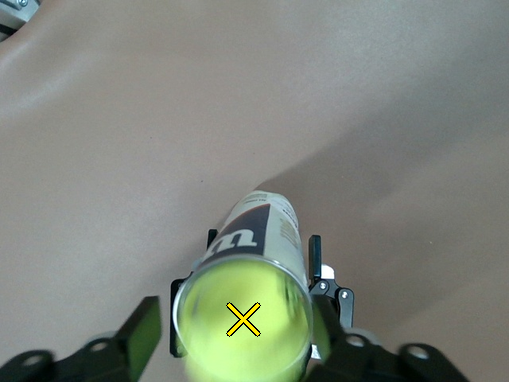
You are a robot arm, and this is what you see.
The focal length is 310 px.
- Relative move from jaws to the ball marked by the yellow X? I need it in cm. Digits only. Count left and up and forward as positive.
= -0.4, -0.2, -1.3
